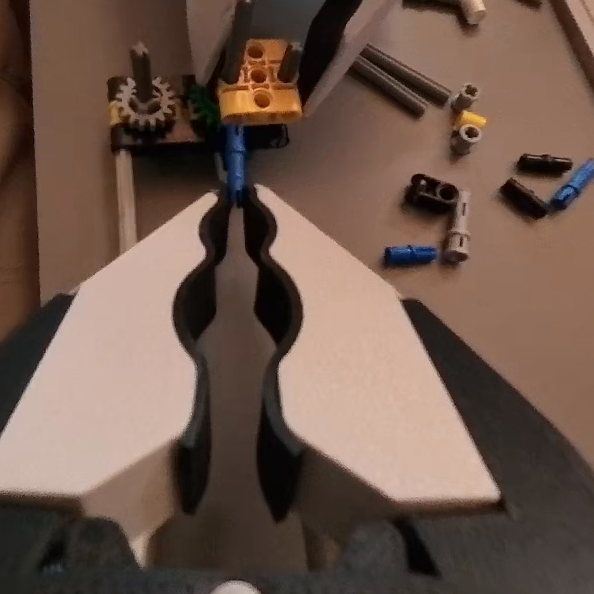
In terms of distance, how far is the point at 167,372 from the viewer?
80 mm

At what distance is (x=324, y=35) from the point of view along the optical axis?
0.146 meters

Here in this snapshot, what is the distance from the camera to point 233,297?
0.165 meters

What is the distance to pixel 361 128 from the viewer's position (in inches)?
7.40

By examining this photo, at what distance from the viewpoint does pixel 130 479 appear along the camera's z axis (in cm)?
6.7

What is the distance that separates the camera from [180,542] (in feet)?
0.476

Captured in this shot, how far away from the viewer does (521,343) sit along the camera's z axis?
17.4cm

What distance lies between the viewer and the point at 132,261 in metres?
0.100

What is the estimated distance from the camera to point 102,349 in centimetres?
8.2
